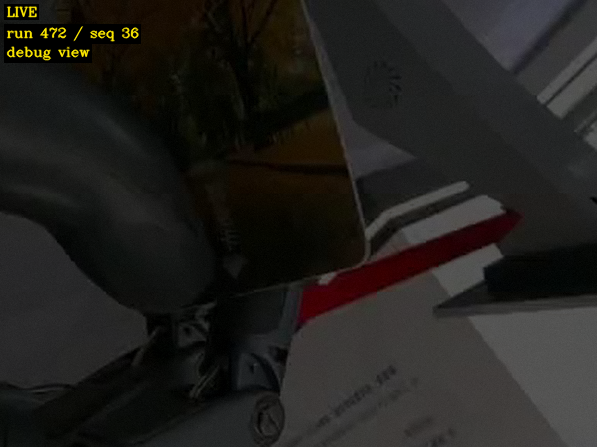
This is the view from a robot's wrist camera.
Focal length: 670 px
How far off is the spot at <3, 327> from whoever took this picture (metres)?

2.75

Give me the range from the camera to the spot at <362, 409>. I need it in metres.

4.54

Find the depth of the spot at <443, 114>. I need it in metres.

1.29

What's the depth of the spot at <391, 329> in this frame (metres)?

4.21

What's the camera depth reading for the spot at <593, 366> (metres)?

4.03

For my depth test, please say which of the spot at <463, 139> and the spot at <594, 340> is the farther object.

spot at <594, 340>

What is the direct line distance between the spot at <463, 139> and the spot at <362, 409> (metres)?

3.56

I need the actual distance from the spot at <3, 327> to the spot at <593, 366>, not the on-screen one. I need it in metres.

3.25

